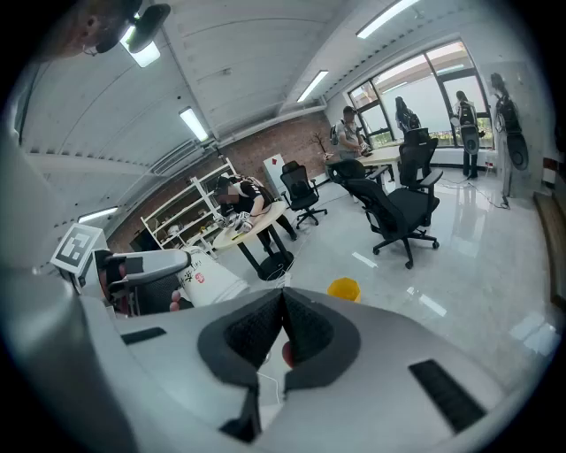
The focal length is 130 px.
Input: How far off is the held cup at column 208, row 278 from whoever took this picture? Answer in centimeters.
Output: It's roughly 14.1 centimeters from the lens.
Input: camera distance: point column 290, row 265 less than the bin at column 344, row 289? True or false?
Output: False
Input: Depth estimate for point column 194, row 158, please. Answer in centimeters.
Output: 316.2 centimeters.
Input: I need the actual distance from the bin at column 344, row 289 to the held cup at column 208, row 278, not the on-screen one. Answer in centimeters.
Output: I get 107.1 centimeters.
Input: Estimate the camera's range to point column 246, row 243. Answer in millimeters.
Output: Roughly 3065 millimeters.
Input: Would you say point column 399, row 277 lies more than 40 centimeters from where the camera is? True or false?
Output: True
